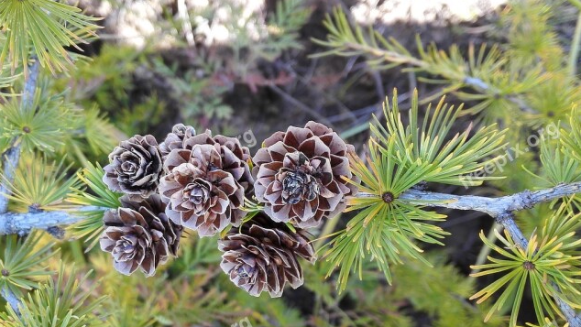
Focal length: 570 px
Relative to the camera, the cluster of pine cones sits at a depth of 14.0 centimetres.
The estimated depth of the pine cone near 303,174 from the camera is 14.0 centimetres.
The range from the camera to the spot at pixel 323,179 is 14.1 centimetres.
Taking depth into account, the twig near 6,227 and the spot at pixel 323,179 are 10.9 centimetres apart.
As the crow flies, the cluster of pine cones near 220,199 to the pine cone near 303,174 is 2.1 centimetres.
